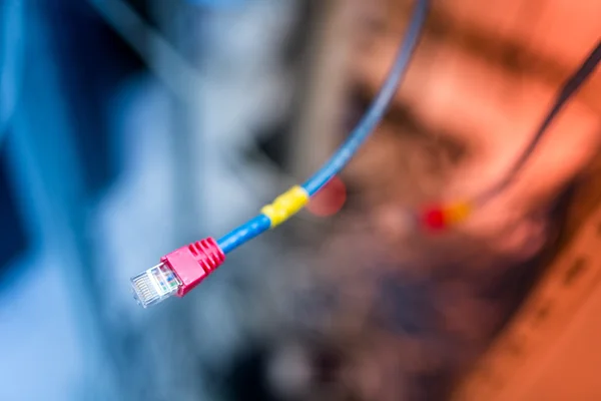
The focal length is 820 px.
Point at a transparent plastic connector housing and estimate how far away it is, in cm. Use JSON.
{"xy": [154, 285], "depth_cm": 27.7}
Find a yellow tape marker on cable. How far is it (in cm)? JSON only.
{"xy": [285, 206], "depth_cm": 30.6}
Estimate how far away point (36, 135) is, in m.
0.39
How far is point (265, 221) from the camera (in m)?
0.30
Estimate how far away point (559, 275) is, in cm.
33.8
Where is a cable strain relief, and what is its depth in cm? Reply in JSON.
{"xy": [194, 263], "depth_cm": 28.0}
